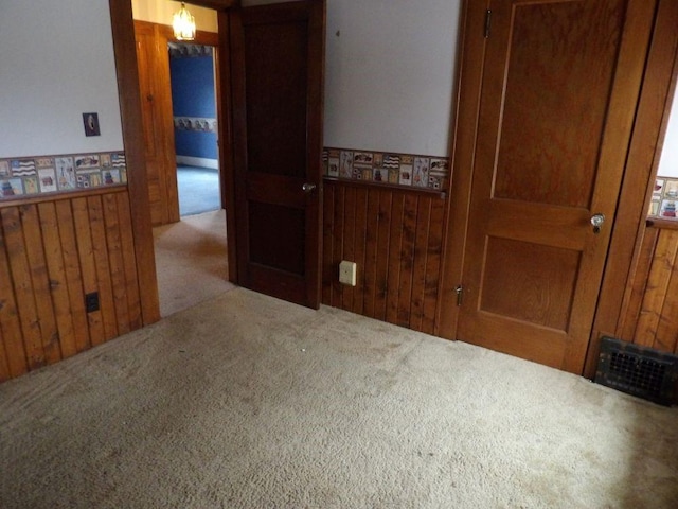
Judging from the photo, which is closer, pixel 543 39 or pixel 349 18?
pixel 543 39

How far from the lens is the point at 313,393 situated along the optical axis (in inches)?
90.0

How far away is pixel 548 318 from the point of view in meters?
2.53

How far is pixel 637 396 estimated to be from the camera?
2.30 metres

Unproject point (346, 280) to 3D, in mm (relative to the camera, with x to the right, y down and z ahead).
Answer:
(52, 170, 3139)

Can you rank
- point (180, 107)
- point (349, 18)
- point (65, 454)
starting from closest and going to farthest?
1. point (65, 454)
2. point (349, 18)
3. point (180, 107)

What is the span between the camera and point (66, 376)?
2361 mm

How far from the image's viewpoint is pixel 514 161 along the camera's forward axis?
2.43 meters

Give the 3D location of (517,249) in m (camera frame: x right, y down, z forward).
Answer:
(0.94, -0.03, 2.53)

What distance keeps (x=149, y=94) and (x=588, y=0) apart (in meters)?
4.05

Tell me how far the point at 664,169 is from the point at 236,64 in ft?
8.10

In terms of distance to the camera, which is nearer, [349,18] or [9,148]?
[9,148]

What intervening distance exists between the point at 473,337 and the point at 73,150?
2347 millimetres

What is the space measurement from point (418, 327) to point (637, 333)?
113cm

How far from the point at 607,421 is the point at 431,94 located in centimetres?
179

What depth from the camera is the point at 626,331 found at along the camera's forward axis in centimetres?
234

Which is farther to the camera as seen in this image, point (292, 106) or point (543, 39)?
point (292, 106)

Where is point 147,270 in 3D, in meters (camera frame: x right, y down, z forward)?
(-1.13, 0.10, 2.84)

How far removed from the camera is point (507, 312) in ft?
8.66

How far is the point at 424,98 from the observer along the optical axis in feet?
8.51

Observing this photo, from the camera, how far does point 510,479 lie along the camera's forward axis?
1785mm

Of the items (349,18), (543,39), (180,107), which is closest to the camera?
(543,39)

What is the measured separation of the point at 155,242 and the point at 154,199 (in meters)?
0.73
